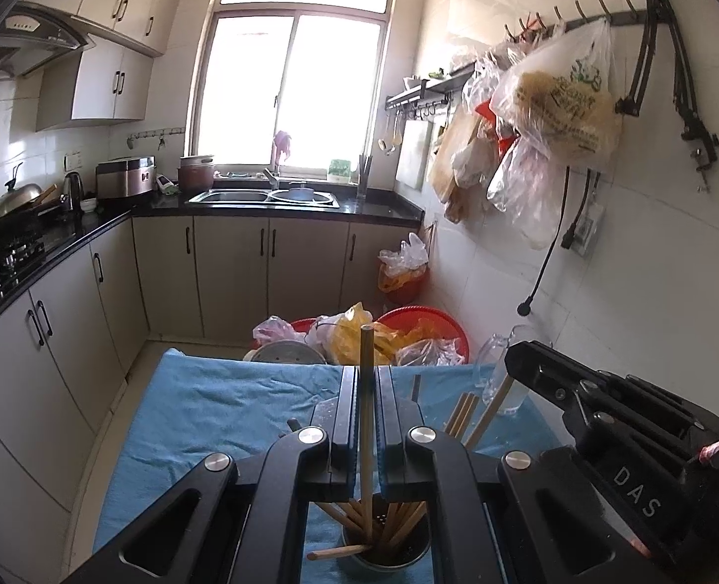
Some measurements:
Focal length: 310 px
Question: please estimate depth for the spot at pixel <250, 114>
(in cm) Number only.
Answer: 161

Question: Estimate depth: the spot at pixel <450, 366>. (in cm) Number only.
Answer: 59

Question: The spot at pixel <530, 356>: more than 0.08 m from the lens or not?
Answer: yes

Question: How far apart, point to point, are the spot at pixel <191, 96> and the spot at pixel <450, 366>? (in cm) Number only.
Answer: 200

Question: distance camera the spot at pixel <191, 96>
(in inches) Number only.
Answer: 55

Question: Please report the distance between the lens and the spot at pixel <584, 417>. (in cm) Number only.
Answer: 7

